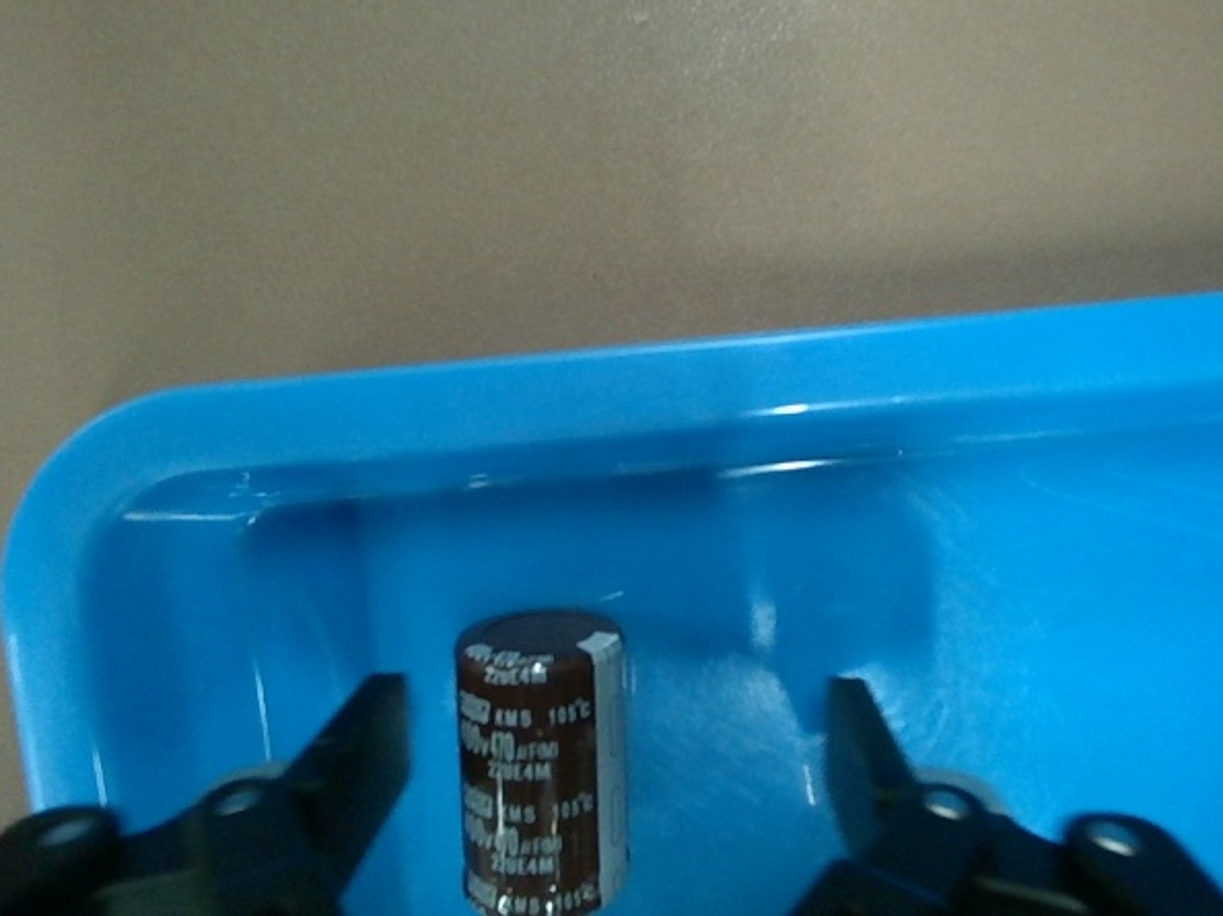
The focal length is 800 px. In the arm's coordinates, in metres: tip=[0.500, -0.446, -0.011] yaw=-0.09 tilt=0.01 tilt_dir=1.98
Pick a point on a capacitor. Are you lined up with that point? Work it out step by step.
Capacitor: pixel (538, 670)
Where the gripper would land: (615, 732)
Offset right in the image: about -0.009 m
Offset up in the image: about 0.026 m
Image right, in the arm's axes = (cos(yaw), sin(yaw)) = (cos(-0.09), sin(-0.09)) = (0.996, -0.090)
Image up, in the arm's axes = (-sin(yaw), cos(yaw)) = (0.090, 0.996)
Move = offset right * image right + offset up * image up = -0.009 * (0.996, -0.090) + 0.026 * (0.090, 0.996) = (-0.007, 0.027) m
Target = tip + move = (0.500, -0.446) + (-0.007, 0.027) = (0.493, -0.419) m
Length of the move = sqrt((-0.007)^2 + 0.027^2) = 0.028 m
Lined up (within 0.02 m)? 0.028 >= 0.02, so no
